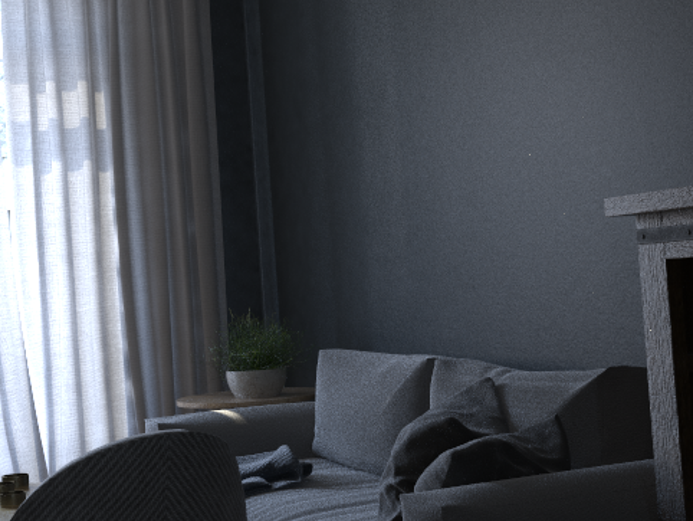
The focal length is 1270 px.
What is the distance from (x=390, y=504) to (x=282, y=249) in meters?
2.76

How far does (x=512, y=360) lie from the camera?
3946 millimetres

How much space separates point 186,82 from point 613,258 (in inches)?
110

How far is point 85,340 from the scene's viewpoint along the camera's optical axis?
17.9 ft

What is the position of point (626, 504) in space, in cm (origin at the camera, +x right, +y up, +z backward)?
(58, -50, -268)

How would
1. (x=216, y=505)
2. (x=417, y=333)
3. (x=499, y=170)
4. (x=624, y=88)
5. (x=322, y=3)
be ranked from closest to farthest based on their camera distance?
(x=216, y=505) → (x=624, y=88) → (x=499, y=170) → (x=417, y=333) → (x=322, y=3)

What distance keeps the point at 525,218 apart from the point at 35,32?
2588mm

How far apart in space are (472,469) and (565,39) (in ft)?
4.58

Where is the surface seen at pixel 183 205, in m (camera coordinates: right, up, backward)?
(-0.72, 0.25, -5.62)

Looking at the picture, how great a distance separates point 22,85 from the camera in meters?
5.41

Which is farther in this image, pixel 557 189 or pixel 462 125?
pixel 462 125

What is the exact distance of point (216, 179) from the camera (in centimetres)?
577

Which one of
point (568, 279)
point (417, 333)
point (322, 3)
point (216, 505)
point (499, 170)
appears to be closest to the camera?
point (216, 505)

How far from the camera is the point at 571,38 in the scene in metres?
3.56

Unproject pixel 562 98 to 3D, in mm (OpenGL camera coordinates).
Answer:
(607, 455, -3612)

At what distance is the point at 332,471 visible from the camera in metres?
4.19

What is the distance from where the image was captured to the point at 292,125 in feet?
18.2

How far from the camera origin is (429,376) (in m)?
3.82

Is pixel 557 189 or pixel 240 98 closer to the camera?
pixel 557 189

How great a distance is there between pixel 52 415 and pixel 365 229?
5.27ft

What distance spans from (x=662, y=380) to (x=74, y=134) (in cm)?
348

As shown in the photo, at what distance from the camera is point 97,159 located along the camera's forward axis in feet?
18.0

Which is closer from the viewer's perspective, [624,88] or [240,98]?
[624,88]
